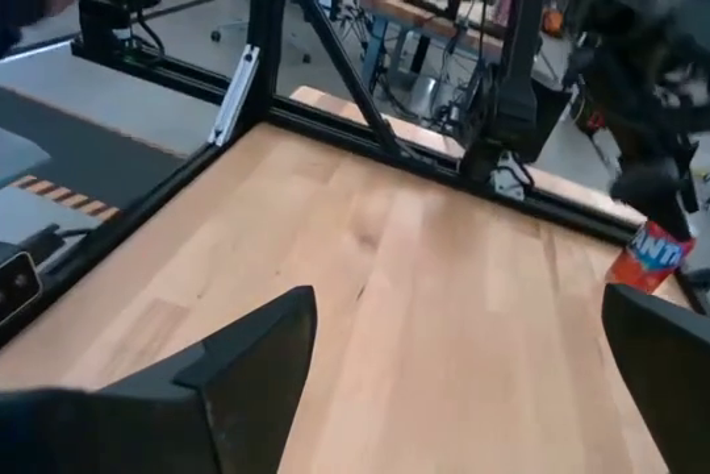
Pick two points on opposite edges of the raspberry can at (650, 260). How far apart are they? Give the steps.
Actual size ≈ 6.0 cm
Opposite edges: (630, 244), (668, 274)
Apparent size = √((668 − 630)² + (274 − 244)²) = 48 px
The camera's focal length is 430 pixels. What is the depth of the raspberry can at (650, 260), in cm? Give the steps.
Distance = focal length × actual size / apparent size = 430 × 6.0 / 48 = 53.8 cm
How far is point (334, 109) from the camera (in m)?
0.750
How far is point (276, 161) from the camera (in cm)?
59.2
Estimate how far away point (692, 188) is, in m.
0.463
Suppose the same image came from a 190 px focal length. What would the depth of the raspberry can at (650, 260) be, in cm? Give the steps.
Distance = focal length × actual size / apparent size = 190 × 6.0 / 48 = 23.8 cm
